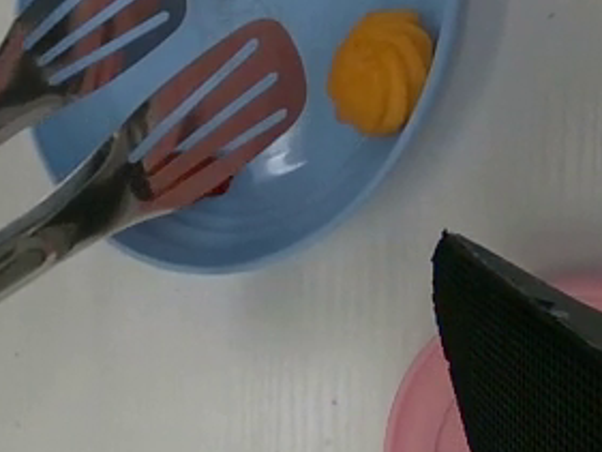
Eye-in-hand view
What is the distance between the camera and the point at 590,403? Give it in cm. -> 9.1cm
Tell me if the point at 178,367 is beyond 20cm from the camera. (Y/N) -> Y
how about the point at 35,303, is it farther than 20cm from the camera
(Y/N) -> Y
